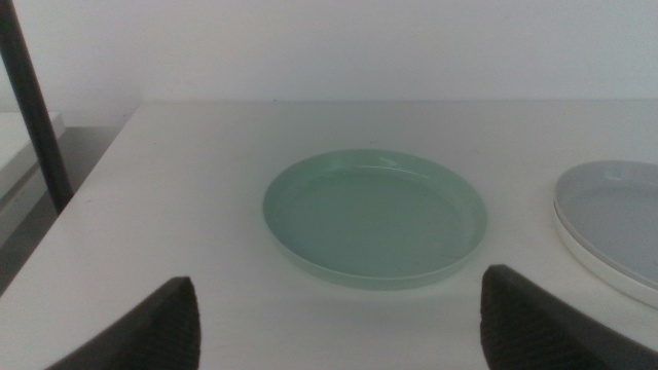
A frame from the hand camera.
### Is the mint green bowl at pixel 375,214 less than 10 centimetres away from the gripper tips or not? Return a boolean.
false

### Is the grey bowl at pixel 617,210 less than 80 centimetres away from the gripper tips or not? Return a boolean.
true

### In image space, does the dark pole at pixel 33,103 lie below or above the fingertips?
above

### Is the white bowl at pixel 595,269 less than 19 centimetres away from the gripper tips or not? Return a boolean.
false

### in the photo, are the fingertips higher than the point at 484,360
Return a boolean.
true

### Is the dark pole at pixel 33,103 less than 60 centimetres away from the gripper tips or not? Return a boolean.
true

